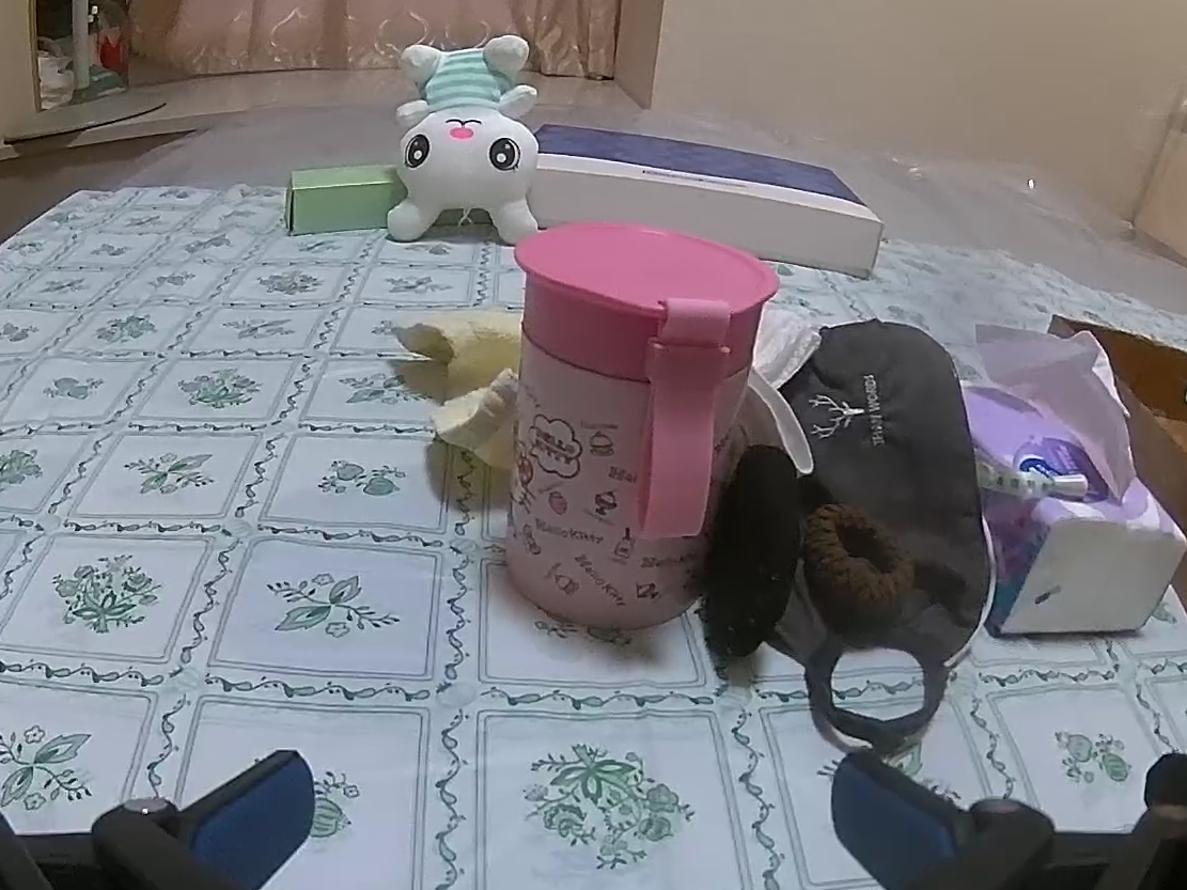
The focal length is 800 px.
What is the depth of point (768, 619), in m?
0.281
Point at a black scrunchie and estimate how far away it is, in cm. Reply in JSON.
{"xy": [747, 563], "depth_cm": 28.6}
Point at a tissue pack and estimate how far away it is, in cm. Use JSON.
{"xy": [1073, 520], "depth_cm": 28.6}
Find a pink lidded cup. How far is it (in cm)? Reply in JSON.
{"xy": [629, 424], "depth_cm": 26.0}
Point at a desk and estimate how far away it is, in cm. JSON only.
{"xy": [95, 488], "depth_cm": 34.4}
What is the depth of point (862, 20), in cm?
123.2
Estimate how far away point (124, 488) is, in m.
0.348
